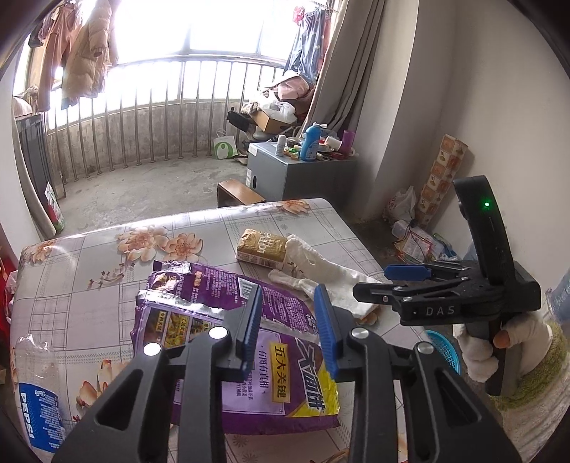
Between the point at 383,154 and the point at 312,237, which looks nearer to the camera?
the point at 312,237

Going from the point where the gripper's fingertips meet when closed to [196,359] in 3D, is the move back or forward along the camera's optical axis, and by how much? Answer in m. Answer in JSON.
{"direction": "back", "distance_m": 0.067}

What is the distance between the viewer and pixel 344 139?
1.10 metres

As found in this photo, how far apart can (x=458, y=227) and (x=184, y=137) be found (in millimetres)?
2436

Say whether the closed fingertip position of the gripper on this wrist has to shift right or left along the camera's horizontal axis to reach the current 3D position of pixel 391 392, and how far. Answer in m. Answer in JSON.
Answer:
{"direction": "right", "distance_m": 0.032}

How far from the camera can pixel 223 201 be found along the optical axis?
1130mm

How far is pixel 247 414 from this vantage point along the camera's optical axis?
107 mm

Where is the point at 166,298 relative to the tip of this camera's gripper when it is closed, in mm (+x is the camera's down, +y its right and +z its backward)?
(11, -92, -17)

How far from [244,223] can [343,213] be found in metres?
1.14

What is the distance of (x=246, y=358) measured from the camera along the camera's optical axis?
70 mm

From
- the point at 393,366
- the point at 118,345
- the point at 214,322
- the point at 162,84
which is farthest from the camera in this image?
the point at 162,84

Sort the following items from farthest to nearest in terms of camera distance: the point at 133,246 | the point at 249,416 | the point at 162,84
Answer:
1. the point at 162,84
2. the point at 133,246
3. the point at 249,416

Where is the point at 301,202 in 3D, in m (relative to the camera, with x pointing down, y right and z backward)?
(-0.081, 0.037, -0.477)

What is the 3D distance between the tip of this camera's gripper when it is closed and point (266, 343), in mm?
57

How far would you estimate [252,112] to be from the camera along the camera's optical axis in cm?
142.1

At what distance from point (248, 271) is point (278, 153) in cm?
79.6

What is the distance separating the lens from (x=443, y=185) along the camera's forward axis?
117.5 centimetres

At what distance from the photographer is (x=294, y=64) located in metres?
1.51

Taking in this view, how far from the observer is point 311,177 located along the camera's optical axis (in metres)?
1.04

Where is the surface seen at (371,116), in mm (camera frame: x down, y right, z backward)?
(-756, 529, -1126)

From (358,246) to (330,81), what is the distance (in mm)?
1149

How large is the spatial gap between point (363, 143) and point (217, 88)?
138.6cm

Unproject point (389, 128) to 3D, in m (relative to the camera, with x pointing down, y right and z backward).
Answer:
(-0.637, 0.599, -1.041)

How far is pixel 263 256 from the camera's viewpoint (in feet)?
1.02

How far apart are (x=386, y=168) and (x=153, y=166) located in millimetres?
1842

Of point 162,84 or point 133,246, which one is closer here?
point 133,246

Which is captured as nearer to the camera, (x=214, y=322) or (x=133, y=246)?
(x=214, y=322)
